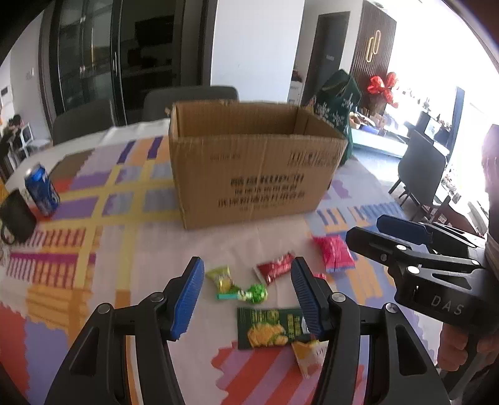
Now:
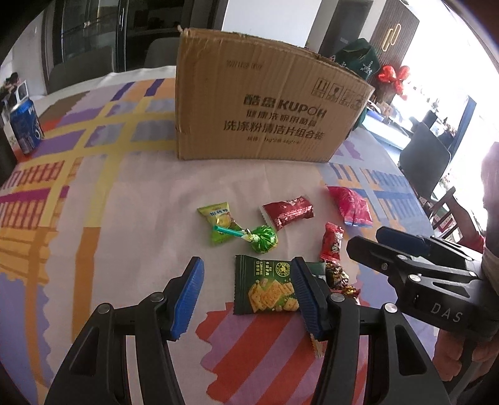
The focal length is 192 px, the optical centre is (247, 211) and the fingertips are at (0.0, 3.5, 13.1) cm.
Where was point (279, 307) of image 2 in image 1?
[271, 343]
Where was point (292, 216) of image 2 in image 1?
[279, 272]
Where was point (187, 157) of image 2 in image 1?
[192, 227]
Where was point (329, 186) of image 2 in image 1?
[315, 236]
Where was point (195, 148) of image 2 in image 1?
[197, 221]
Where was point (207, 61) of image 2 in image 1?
[194, 160]
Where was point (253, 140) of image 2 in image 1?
[244, 210]
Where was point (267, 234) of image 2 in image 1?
[258, 291]
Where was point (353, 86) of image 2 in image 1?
[326, 147]
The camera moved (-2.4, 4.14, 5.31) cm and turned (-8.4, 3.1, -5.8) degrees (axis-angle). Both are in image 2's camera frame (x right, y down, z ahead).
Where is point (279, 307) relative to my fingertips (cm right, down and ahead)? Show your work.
In image 1: (271, 343)
Lens distortion: large, but it has little effect on this depth
Without the rotation = (271, 343) rotated by (8.4, -3.1, 5.8) degrees = (248, 306)
Disparity in x = 248 − 279 = -31 px
Pixels from centre = 248 − 247 = 1 px
Depth = (focal length × move right − pixels from centre × move ahead) / disparity = (192 × (-2.4) − 1 × 5.31) / (-31) = (-460.8 − 5.31) / (-31) = -466.11 / (-31) = 15.0 cm
Right of the camera ≈ 2.8 cm
Down from the camera ≈ 8.3 cm
From the fingertips = (right, down, depth) − fingertips = (2.8, 8.3, 15.0) − (0.0, 3.5, 13.1) = (2.8, 4.8, 1.9) cm
Between the fingers? no
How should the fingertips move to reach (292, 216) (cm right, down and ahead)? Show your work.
In image 1: (279, 272)
Lens distortion: small
Without the rotation = (279, 272) rotated by (8.4, -3.1, 5.8) degrees = (263, 244)
Disparity in x = 263 − 292 = -29 px
Pixels from centre = 263 − 247 = 16 px
Depth = (focal length × move right − pixels from centre × move ahead) / disparity = (192 × (-2.4) − 16 × 5.31) / (-29) = (-460.8 − 84.96) / (-29) = -545.76 / (-29) = 18.8 cm
Right of the camera = (x − centre x) × depth / focal length = (292 − 247) × 18.8 / 192 = 4.4 cm
Down from the camera = (y − centre y) × depth / focal length = (216 − 211) × 18.8 / 192 = 0.5 cm
From the fingertips = (right, down, depth) − fingertips = (4.4, 0.5, 18.8) − (0.0, 3.5, 13.1) = (4.4, -3.0, 5.7) cm
Between the fingers? no
